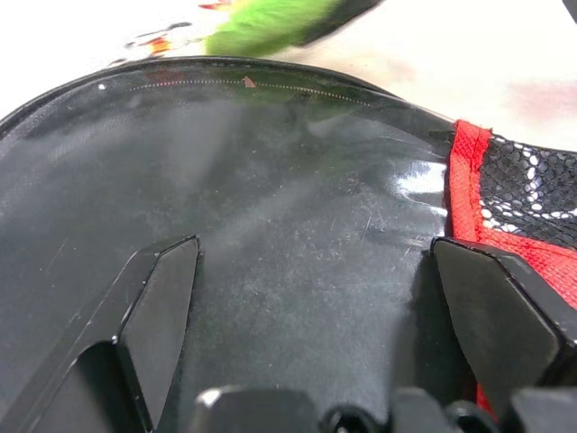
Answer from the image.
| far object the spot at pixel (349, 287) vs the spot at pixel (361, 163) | spot at pixel (361, 163) |
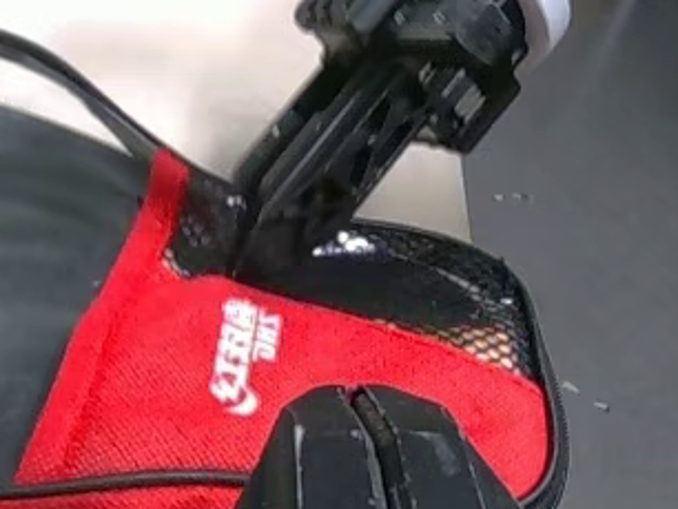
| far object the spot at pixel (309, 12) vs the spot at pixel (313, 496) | spot at pixel (309, 12) |
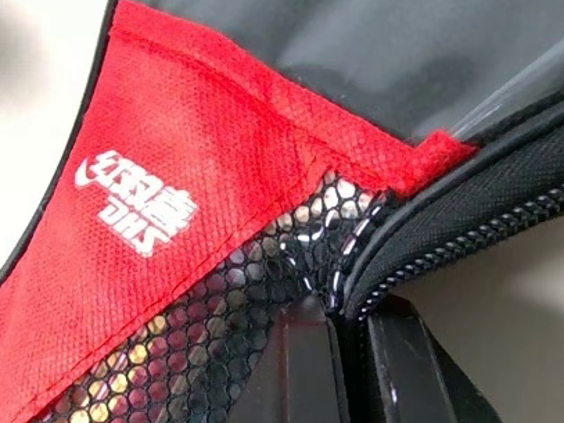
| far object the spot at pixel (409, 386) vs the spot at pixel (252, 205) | spot at pixel (252, 205) |
